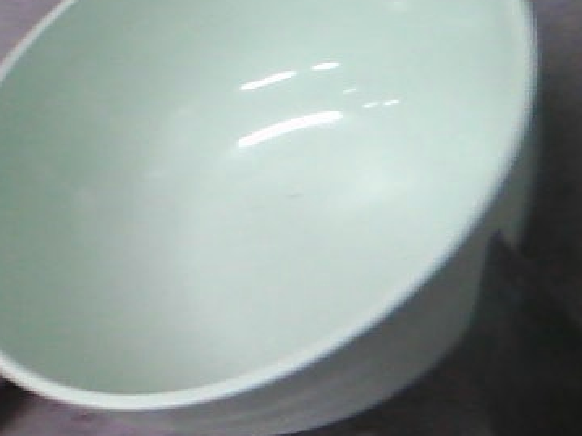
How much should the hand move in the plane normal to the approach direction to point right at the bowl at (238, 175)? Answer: 1.4 centimeters right, 7.3 centimeters down
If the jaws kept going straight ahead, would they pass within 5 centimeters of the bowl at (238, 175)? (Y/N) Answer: N
